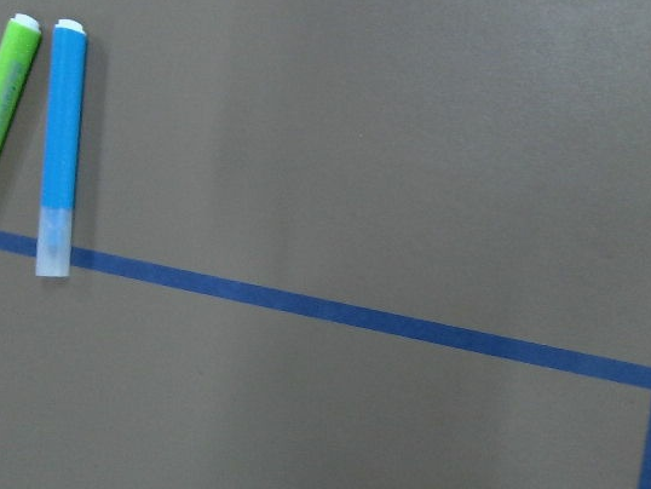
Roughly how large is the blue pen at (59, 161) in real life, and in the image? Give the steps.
True span ≈ 13.3 cm
Endpoints: (51, 275), (71, 20)
Apparent span = sqrt((71 - 51)^2 + (275 - 20)^2) = 256 px
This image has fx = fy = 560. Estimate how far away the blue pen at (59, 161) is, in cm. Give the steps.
Depth = focal length * true span / apparent span = 560 * 13.3 / 256 = 29.1 cm
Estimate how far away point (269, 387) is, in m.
0.28
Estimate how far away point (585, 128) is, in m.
0.26
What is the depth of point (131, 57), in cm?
29.4
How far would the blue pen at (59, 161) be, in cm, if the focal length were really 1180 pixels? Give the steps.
Depth = focal length * true span / apparent span = 1180 * 13.3 / 256 = 61.3 cm
